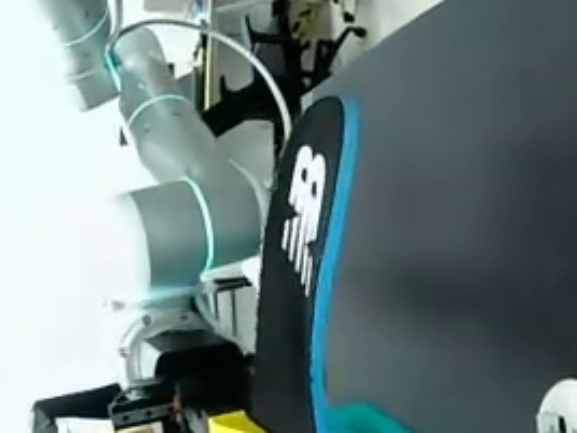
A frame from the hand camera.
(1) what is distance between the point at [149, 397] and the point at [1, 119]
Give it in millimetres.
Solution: They're about 3318 mm apart.
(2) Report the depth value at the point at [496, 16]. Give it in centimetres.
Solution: The depth is 49.2 cm.
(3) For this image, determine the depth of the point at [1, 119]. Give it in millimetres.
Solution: Roughly 2780 mm.
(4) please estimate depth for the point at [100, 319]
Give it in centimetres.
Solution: Maybe 288.4 cm.
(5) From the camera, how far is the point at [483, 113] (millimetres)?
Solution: That's 525 mm.
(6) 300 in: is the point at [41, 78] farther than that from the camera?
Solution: nope
